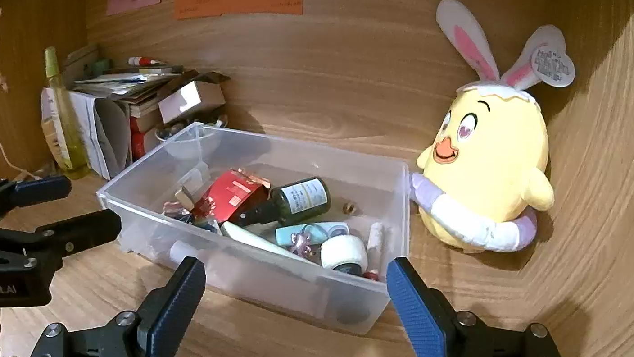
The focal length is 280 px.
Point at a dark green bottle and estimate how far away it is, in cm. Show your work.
Pixel: (300, 201)
Endpoints: (235, 221), (329, 192)
Span in pixels = sqrt((329 - 235)^2 + (221 - 192)^2) = 98 px
Real span: about 10.0 cm
Depth = focal length * real span / span in pixels = 280 * 10.0 / 98 = 28.6 cm
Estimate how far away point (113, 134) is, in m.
0.33
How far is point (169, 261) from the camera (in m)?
0.23
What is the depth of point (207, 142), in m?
0.34
